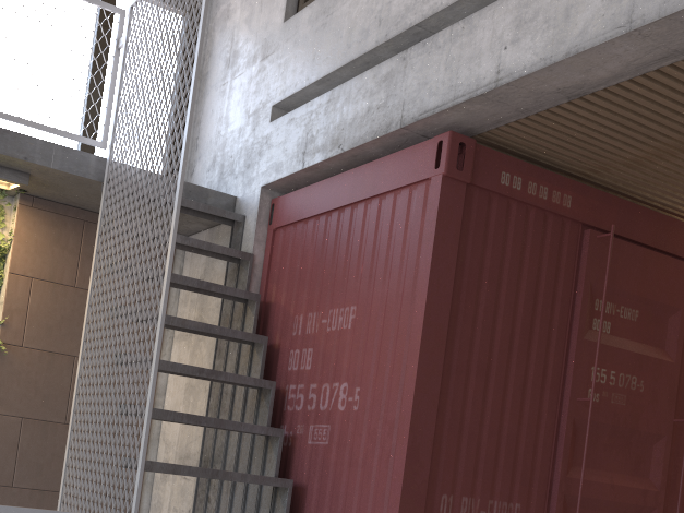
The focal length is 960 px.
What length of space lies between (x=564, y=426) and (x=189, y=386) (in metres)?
2.88

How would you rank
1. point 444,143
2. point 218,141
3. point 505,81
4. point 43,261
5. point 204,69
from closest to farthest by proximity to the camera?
point 505,81
point 444,143
point 43,261
point 218,141
point 204,69

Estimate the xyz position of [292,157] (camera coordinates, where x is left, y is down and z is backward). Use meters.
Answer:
(0.32, -0.62, -6.34)

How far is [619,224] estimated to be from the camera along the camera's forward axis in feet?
18.8

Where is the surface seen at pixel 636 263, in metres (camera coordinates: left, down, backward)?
(-1.72, 0.05, -5.75)

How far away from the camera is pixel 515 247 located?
5313mm

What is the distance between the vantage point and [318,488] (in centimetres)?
540

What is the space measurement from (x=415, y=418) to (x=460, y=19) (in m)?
2.10

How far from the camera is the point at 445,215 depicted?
504 centimetres

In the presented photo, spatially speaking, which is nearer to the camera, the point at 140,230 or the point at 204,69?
the point at 140,230

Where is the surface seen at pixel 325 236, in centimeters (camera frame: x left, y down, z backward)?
(10, -12, -599)

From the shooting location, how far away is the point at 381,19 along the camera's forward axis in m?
5.77

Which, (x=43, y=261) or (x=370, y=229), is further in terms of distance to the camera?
(x=43, y=261)

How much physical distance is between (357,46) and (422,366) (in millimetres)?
2086

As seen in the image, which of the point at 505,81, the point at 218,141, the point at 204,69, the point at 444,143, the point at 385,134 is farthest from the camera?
the point at 204,69

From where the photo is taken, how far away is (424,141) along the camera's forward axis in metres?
5.27

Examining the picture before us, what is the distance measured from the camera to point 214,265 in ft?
23.1

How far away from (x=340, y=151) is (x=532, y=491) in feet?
7.40

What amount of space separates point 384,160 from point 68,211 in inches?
107

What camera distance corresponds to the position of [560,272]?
5.48 m

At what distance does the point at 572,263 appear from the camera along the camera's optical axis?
5531 mm

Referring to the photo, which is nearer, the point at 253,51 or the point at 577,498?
the point at 577,498

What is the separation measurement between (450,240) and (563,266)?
829 millimetres
